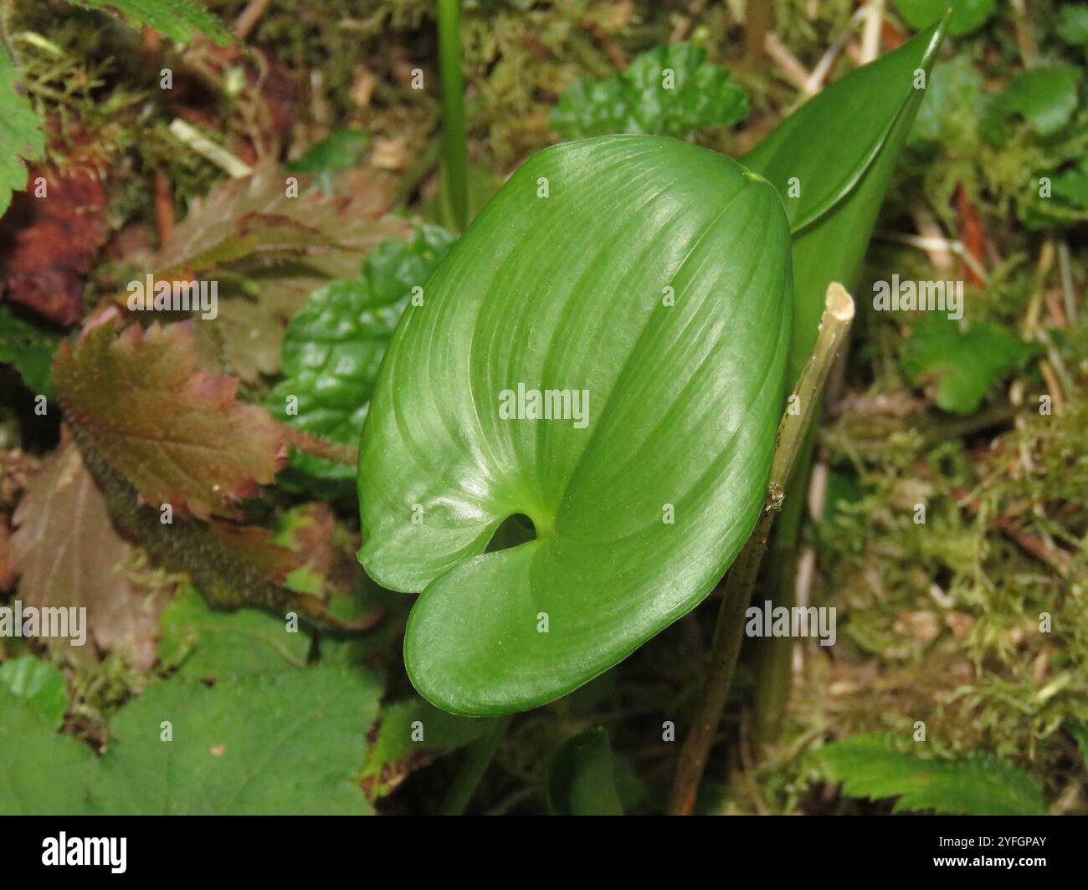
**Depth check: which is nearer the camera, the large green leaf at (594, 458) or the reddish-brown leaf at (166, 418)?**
the large green leaf

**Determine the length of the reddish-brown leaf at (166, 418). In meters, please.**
0.041m

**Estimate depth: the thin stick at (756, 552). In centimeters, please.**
24.6cm

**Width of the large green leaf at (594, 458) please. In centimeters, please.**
5.5cm

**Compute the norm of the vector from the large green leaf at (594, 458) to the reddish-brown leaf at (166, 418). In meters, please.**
0.091m

